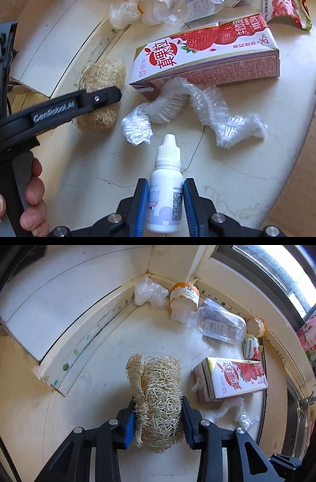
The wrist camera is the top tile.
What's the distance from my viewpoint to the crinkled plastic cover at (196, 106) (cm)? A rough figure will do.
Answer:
14 cm
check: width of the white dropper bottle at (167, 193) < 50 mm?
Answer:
yes
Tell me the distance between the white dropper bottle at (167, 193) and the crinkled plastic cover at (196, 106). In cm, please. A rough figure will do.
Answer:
7 cm
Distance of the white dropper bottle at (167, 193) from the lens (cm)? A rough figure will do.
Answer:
11 cm
